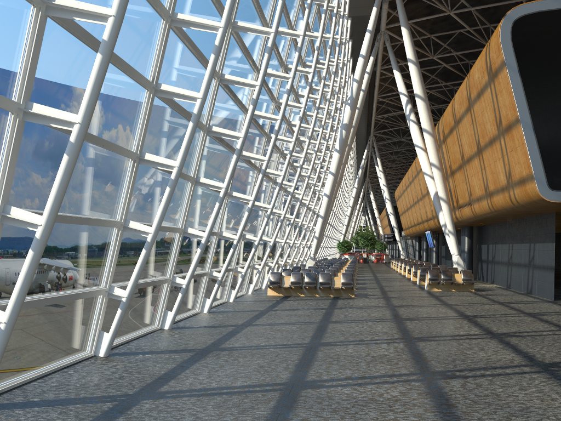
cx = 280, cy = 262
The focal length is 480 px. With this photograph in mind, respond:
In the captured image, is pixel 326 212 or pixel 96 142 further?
pixel 326 212

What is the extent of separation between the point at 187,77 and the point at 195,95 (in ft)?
5.26

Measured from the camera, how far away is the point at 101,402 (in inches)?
220

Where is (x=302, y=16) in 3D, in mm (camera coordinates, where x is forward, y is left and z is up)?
(16317, -750, 8314)

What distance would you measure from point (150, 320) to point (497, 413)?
7.14 m

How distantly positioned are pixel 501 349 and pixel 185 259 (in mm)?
6938

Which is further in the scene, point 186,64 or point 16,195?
point 186,64

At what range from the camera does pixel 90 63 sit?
6.09 metres

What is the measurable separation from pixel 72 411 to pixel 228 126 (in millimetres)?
8313

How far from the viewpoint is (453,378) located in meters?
6.64

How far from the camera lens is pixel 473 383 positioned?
6.38 metres

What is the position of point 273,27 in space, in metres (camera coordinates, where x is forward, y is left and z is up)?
(10.00, 0.14, 4.88)

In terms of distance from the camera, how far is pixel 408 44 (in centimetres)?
2249

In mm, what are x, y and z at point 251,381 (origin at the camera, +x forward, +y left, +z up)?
(6460, 392, -1588)

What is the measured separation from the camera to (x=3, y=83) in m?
4.84

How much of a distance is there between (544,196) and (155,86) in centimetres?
1077

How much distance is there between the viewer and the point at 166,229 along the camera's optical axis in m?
9.58

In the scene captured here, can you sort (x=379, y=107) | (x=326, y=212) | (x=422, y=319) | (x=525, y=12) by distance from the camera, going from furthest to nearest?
(x=379, y=107) → (x=326, y=212) → (x=525, y=12) → (x=422, y=319)

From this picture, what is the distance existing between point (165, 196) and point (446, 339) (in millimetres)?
5964

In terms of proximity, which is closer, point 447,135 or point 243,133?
point 243,133

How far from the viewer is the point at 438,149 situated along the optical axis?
2339 centimetres

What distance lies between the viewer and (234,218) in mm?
14520

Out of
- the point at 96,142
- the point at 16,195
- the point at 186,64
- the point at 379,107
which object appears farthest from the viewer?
the point at 379,107
